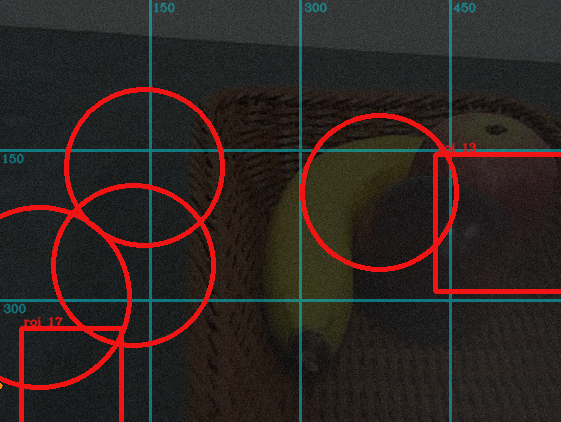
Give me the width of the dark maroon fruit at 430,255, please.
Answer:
About 60 millimetres.
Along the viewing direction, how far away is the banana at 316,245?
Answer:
About 311 millimetres.
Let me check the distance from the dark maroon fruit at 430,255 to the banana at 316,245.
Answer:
About 45 millimetres.
